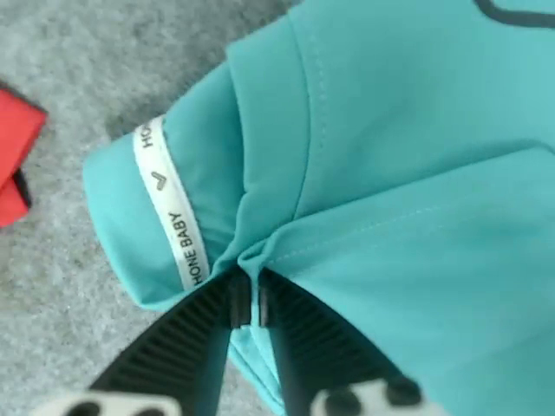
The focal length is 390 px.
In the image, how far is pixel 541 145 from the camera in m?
0.128

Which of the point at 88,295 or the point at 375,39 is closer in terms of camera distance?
the point at 375,39

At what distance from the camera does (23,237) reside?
0.156m

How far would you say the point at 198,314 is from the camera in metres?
0.104

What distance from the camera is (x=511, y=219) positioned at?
0.444ft

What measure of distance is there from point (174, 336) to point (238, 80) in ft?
0.230

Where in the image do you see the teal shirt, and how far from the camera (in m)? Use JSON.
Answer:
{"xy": [408, 173], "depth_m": 0.130}

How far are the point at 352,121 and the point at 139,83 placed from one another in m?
0.074

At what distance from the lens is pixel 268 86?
0.365ft

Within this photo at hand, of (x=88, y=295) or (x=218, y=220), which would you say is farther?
(x=88, y=295)

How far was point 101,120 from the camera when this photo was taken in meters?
0.140

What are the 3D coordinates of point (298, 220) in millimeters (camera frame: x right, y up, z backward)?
(7, -4, -126)

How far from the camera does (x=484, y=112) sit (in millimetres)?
125

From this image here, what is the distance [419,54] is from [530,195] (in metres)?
0.062

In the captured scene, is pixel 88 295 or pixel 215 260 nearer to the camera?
pixel 215 260

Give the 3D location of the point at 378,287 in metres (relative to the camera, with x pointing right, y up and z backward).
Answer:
(0.036, -0.028, -0.138)

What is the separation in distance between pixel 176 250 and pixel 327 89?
0.227ft

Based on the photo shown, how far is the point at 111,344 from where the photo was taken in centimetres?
16.9
